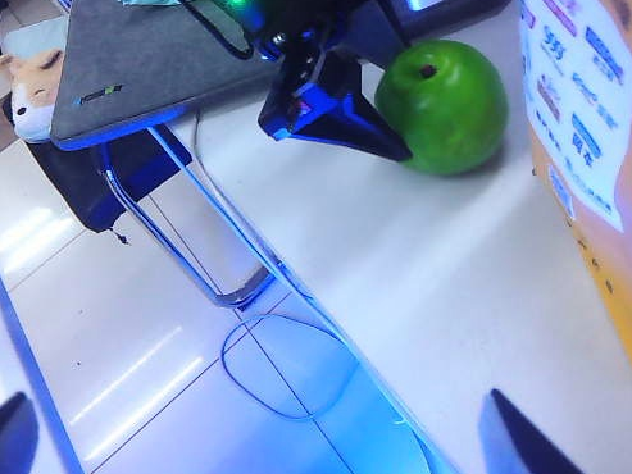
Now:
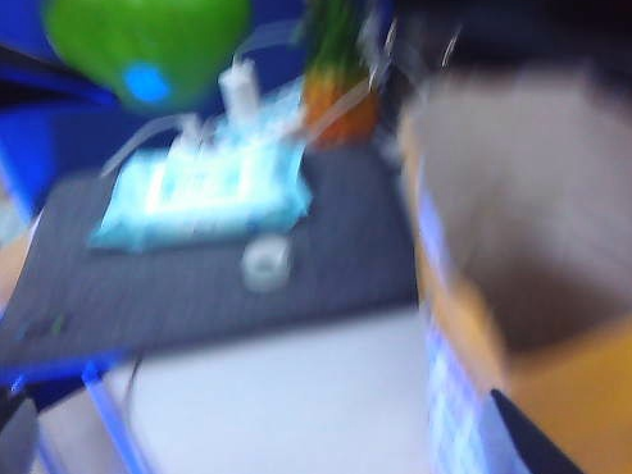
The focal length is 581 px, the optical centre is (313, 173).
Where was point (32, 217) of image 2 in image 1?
out of view
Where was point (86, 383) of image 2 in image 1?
[179, 164]
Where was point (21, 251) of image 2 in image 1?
hidden
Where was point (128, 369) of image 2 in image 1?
[191, 126]
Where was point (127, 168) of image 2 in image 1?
out of view
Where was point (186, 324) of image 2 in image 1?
[239, 67]
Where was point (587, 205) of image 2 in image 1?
out of view
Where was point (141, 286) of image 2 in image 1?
[187, 38]
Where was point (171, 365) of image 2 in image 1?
[232, 111]
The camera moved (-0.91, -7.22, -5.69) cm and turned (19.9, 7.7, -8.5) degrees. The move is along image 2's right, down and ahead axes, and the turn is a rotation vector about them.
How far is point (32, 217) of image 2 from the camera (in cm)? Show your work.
In image 1: out of view, so can't triangulate
Depth by eye ~ 74.6 cm
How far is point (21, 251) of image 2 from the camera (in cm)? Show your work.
In image 1: hidden, so can't triangulate
Depth by eye ~ 106.5 cm
